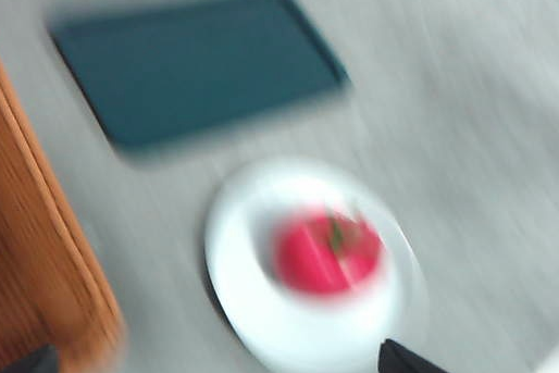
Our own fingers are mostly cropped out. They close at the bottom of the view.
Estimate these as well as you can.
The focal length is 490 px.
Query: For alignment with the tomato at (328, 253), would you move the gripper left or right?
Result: Right.
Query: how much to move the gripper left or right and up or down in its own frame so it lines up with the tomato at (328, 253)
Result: Right by 7.7 centimeters / down by 6.5 centimeters.
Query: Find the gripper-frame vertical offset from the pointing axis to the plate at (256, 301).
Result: Down by 11.1 centimeters.
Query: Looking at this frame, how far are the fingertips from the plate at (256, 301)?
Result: 26.4 centimeters.
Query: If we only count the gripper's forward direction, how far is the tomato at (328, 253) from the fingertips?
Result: 22.5 centimeters.
